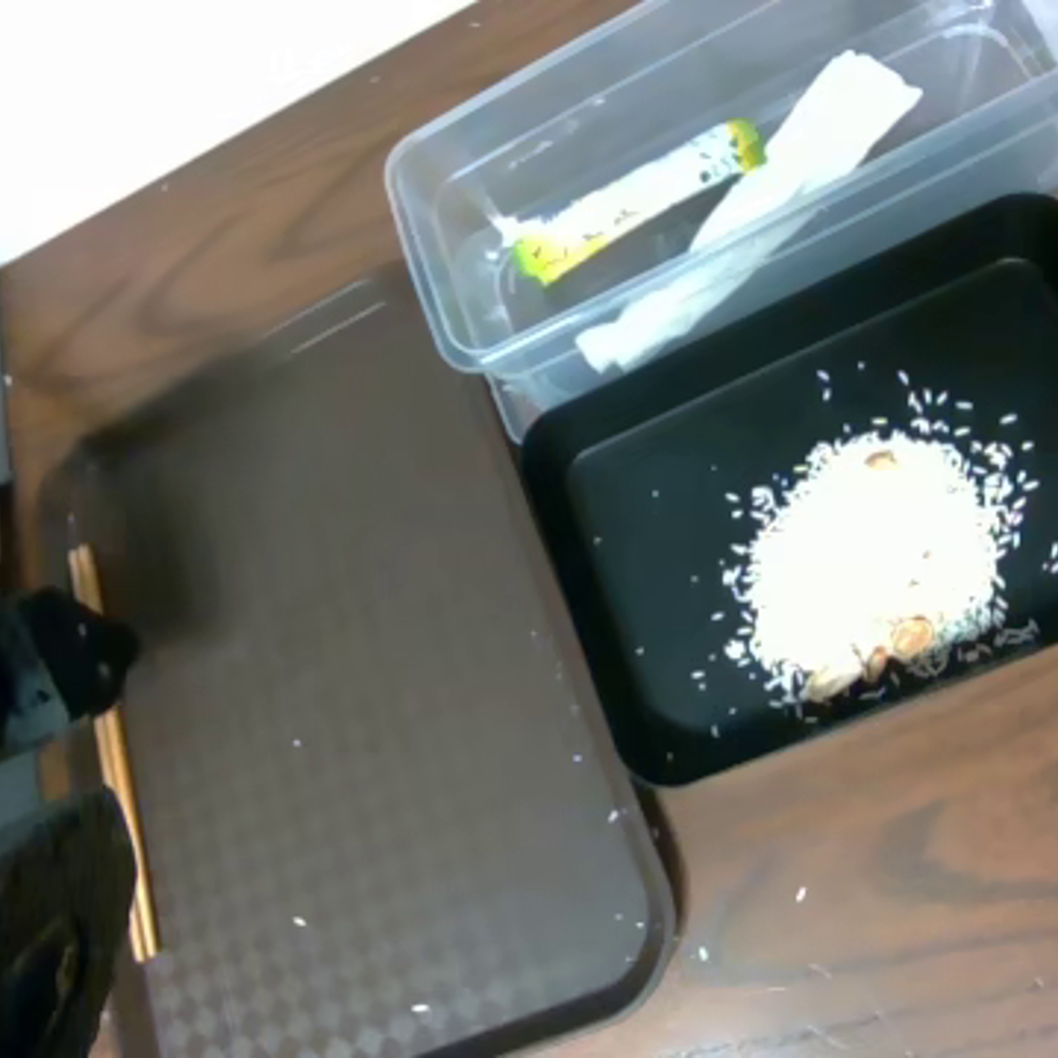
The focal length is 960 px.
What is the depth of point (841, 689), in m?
0.422
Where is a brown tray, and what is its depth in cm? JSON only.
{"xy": [415, 906], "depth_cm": 46.0}
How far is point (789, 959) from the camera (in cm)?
40.4
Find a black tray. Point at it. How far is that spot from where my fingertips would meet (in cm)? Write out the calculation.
Where the fingertips would meet: at (585, 875), depth ≈ 9.5 cm
Black tray: at (985, 310), depth ≈ 44.5 cm
Ahead = object depth - fingertip depth = 44.5 - 9.5 = 35.0 cm
Right of the fingertips ≈ 18.7 cm
Down from the fingertips ≈ -13.5 cm
Total distance = sqrt(ahead^2 + right^2 + down^2) = sqrt(35.0^2 + 18.7^2 + (-13.5)^2) = 41.9 cm
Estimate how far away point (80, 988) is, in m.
0.086
